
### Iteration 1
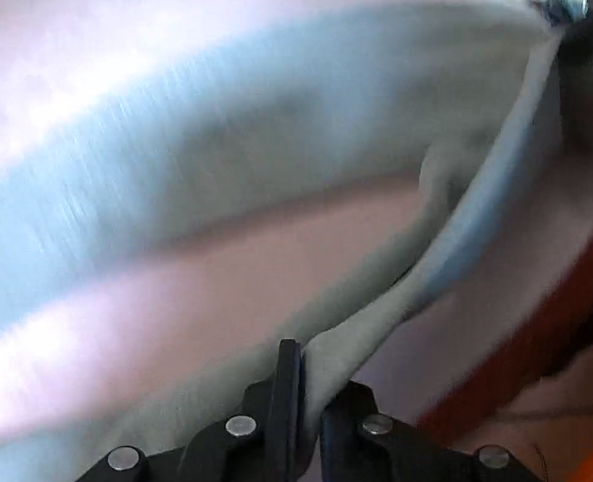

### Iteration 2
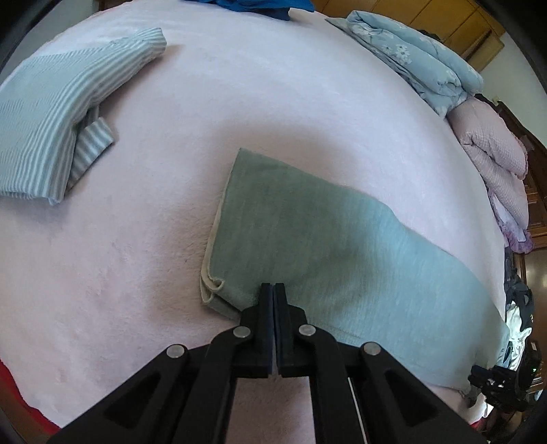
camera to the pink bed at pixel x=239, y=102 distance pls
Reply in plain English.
It's about 149 millimeters away.
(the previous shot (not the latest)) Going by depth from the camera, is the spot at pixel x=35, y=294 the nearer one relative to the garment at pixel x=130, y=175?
yes
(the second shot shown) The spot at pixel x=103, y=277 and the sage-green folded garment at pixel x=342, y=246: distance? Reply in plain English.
It comes to 146 millimeters.
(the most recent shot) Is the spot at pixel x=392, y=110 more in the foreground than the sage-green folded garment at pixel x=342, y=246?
no
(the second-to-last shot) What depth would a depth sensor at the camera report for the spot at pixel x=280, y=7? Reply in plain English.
The depth is 306 millimeters.
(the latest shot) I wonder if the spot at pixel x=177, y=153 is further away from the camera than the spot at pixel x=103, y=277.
yes
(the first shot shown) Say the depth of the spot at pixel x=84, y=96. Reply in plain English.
That's 248 millimeters.
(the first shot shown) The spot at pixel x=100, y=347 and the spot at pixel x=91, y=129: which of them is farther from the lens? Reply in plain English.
That would be the spot at pixel x=91, y=129.
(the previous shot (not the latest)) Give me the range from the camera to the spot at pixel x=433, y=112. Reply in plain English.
About 232 millimeters.
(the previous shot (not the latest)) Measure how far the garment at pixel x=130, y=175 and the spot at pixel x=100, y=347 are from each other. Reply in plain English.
I'd say 101 millimeters.
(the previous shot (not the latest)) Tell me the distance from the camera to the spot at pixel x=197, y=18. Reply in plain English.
The camera is 299 millimeters from the spot at pixel x=197, y=18.
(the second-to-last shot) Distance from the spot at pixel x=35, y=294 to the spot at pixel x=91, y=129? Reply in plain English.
Around 121 millimeters.
